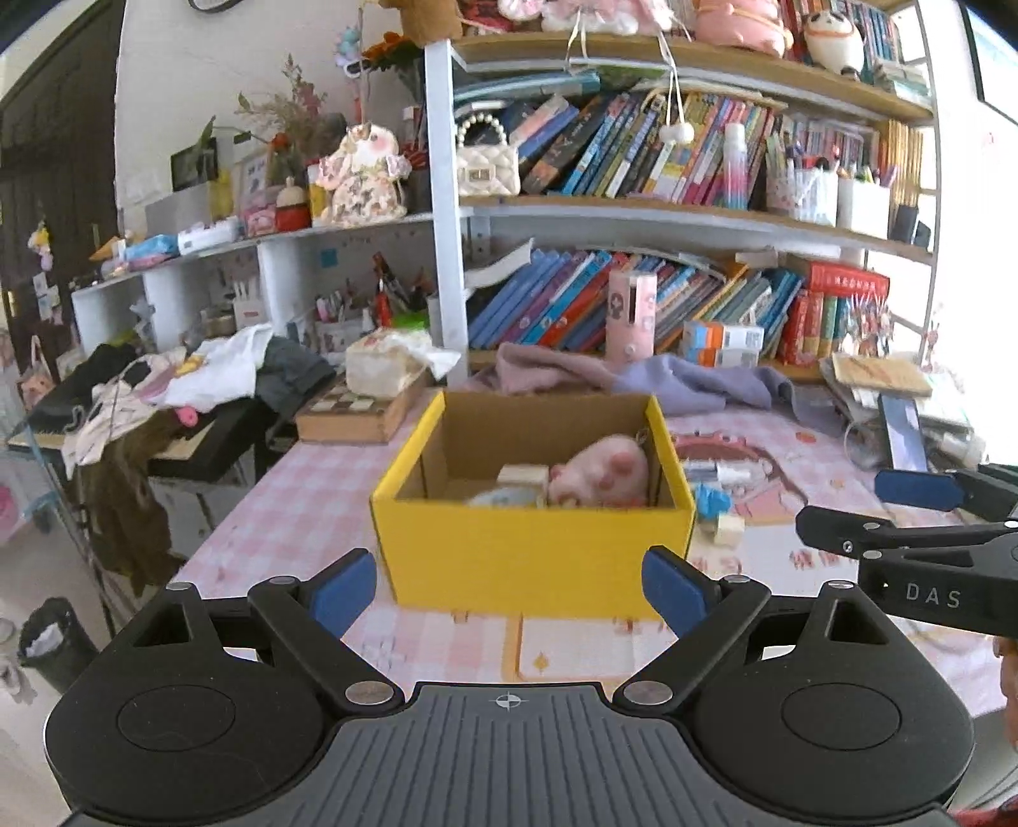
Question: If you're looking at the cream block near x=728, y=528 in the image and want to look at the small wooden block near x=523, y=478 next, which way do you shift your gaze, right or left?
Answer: left

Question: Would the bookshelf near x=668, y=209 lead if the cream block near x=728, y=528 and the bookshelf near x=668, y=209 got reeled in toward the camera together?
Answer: no

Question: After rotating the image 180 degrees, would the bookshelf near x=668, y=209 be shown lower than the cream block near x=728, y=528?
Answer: yes

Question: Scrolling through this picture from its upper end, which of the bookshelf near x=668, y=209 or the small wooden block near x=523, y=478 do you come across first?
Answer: the bookshelf

